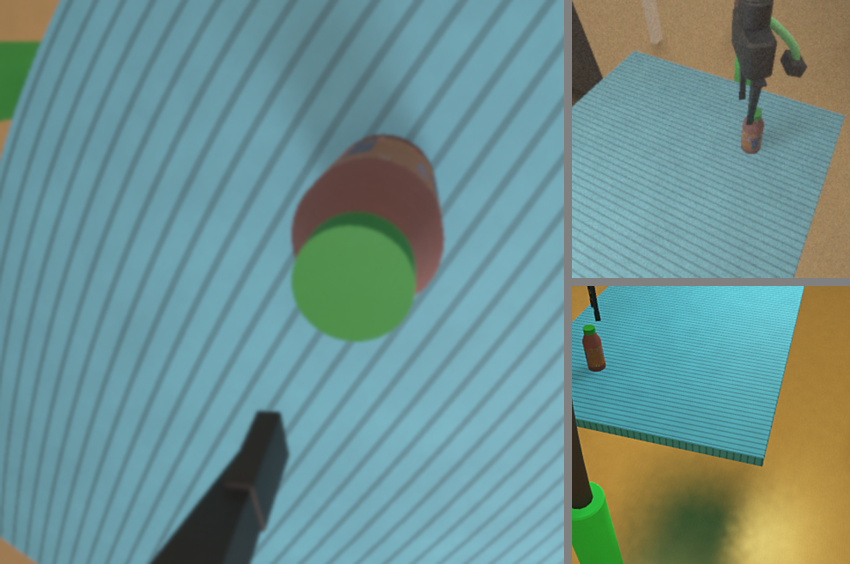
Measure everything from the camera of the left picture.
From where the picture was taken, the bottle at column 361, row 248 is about 12cm away.
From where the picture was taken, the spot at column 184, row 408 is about 31cm away.
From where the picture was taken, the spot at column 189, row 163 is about 25cm away.
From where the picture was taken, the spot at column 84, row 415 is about 34cm away.
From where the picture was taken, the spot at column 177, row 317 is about 29cm away.
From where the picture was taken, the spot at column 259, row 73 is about 23cm away.
